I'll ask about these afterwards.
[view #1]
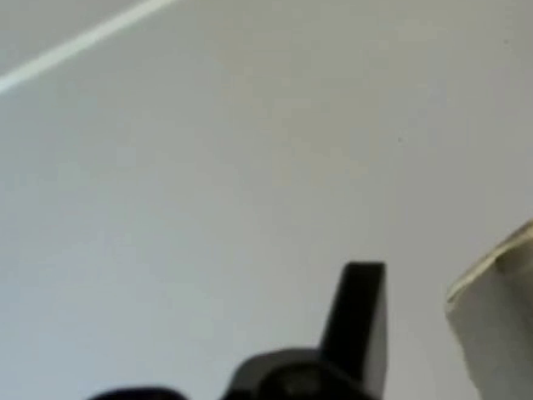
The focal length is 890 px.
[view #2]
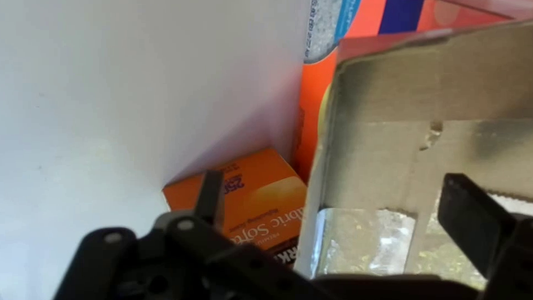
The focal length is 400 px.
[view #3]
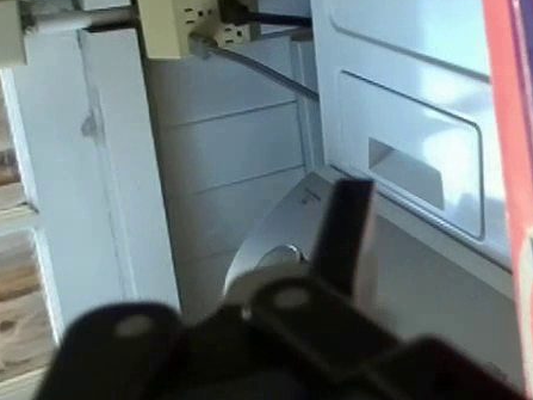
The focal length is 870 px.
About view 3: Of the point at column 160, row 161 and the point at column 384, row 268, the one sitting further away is the point at column 160, row 161.
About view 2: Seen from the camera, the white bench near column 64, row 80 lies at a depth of 0.261 m.
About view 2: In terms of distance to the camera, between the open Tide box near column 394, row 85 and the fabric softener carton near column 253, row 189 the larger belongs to the fabric softener carton.
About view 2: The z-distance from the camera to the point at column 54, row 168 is 0.290 m.
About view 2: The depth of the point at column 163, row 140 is 0.316 m.
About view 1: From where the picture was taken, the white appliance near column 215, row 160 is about 0.373 m away.
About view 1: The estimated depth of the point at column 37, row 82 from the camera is 0.374 m.
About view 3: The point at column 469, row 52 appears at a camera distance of 0.613 m.
